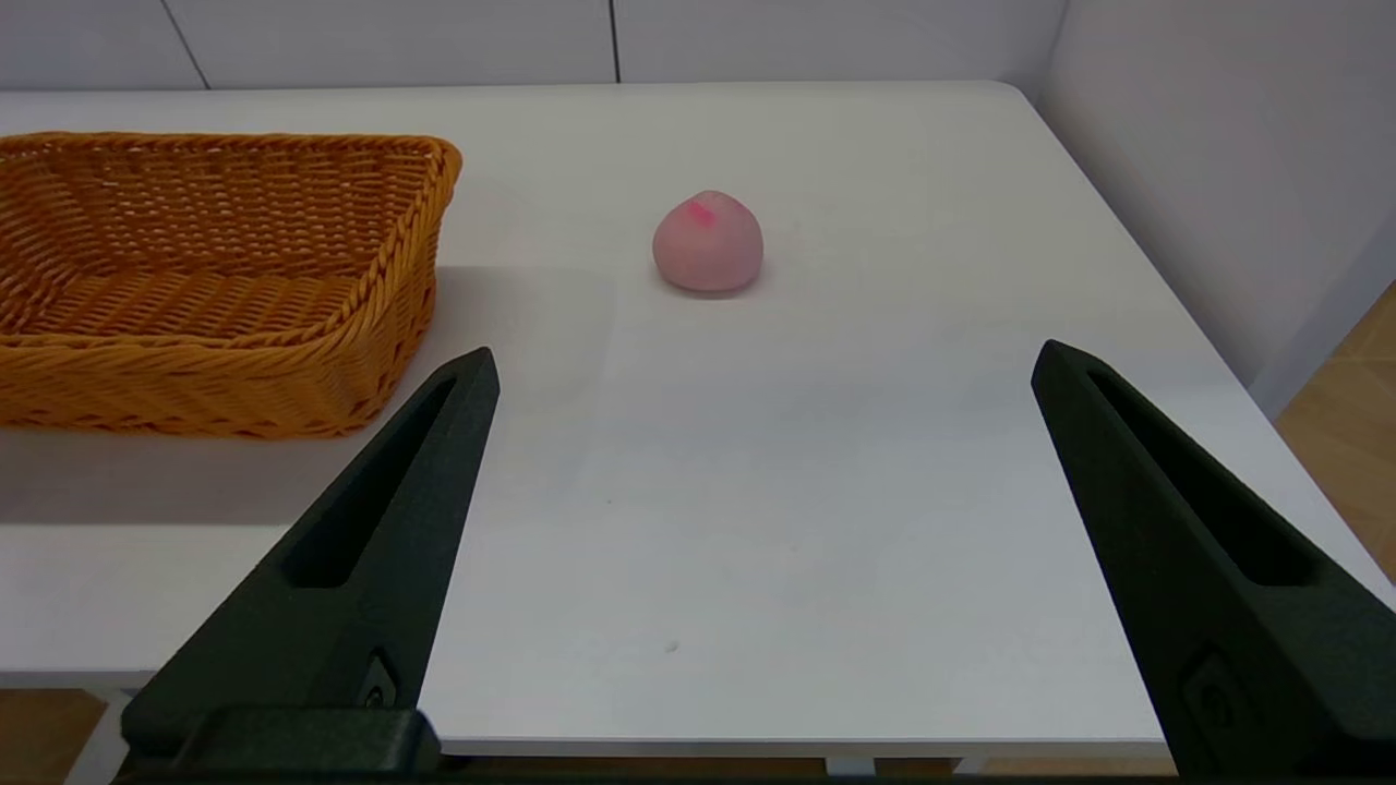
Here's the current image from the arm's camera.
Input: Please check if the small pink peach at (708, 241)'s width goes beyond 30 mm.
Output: Yep.
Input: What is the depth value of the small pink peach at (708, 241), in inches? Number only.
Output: 15.5
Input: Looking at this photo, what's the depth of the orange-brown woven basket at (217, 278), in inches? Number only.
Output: 17.5
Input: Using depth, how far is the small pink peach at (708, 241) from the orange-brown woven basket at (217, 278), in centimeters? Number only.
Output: 31.5
